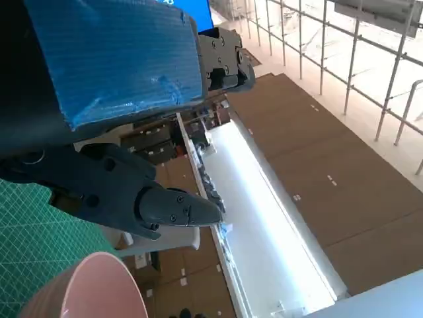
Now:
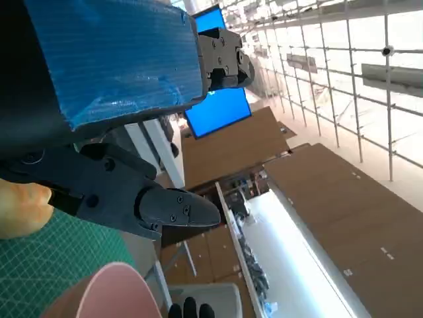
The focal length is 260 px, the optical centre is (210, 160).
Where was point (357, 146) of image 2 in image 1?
[319, 78]
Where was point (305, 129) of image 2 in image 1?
[269, 58]
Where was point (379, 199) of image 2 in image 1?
[332, 132]
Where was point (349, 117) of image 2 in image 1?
[315, 47]
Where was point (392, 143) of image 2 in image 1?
[352, 77]
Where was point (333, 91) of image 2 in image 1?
[303, 17]
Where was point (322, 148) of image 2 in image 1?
[286, 79]
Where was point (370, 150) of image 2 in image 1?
[330, 83]
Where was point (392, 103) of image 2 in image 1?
[359, 33]
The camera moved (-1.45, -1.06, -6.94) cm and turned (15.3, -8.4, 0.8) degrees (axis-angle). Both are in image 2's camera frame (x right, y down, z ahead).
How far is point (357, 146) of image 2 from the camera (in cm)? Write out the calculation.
Same point in image 1: (319, 78)
Lens distortion: small
Without the rotation = (319, 78) rotated by (-15.3, 8.4, -0.8) degrees = (360, 145)
Disparity in x = 360 - 357 = 3 px, too small to triangulate
Estimated depth ~ 351.2 cm
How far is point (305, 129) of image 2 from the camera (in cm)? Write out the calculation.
Same point in image 1: (269, 58)
Lens distortion: small
Without the rotation = (269, 58) rotated by (-15.3, 8.4, -0.8) degrees = (305, 129)
Disparity in x = 305 - 305 = 0 px, too small to triangulate
Estimated depth ~ 456.2 cm
